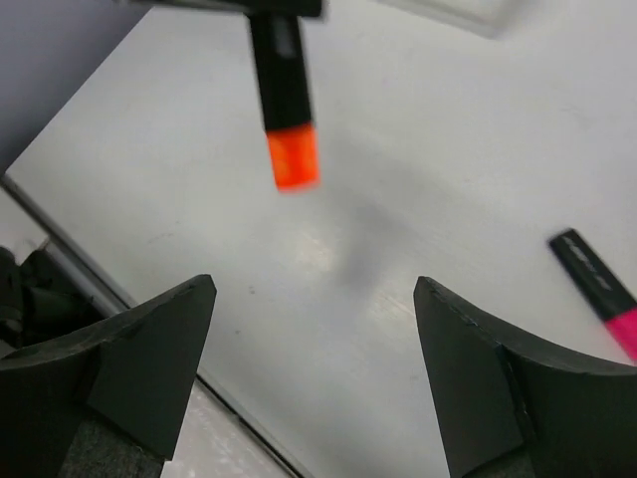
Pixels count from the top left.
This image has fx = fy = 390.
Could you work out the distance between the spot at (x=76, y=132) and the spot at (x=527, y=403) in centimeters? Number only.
58.2
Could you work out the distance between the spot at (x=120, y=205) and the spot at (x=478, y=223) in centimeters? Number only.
37.9
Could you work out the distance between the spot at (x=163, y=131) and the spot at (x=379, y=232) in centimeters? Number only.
28.9
